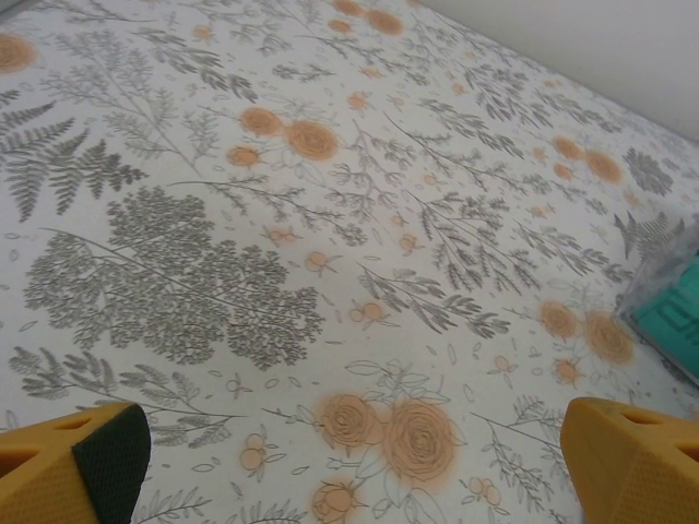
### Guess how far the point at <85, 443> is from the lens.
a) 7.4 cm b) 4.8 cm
a) 7.4 cm

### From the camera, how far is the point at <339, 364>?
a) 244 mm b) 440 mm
a) 244 mm

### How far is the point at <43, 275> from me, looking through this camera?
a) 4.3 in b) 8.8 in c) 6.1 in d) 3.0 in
b) 8.8 in

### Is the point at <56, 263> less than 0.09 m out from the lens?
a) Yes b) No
b) No

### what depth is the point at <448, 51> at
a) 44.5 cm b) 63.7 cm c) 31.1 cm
a) 44.5 cm

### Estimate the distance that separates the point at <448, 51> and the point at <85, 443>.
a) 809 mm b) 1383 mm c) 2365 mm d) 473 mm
d) 473 mm

